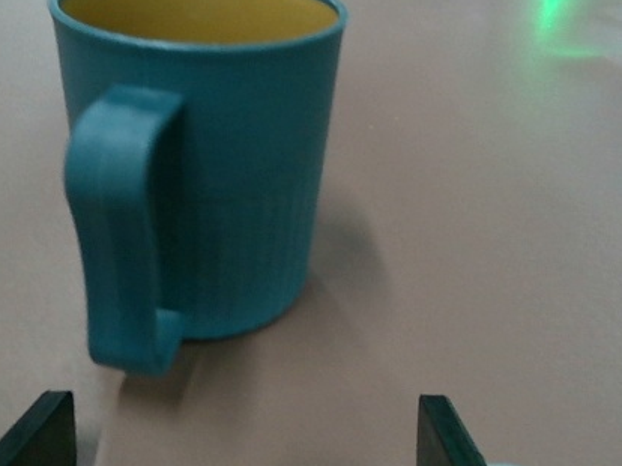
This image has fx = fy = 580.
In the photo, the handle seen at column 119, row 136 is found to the left of the gripper.
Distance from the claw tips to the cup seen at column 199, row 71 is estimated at 3.7 inches.
